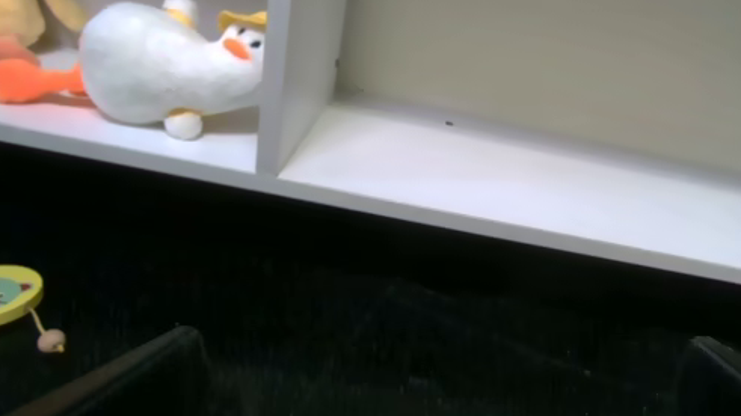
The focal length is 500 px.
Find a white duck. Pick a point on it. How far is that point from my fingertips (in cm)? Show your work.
Where the fingertips would meet: pixel (444, 340), depth ≈ 9.9 cm
White duck: pixel (154, 76), depth ≈ 28.6 cm
Forward = object depth − fingertip depth = 28.6 − 9.9 = 18.7 cm
Right of the fingertips ≈ -16.8 cm
Down from the fingertips ≈ -9.6 cm
Straight-line distance = √(forward² + right² + down²) = √(18.7² + (-16.8)² + (-9.6)²) = 26.9 cm
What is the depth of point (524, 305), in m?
0.405
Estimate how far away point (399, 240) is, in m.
0.454
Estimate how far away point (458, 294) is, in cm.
39.9
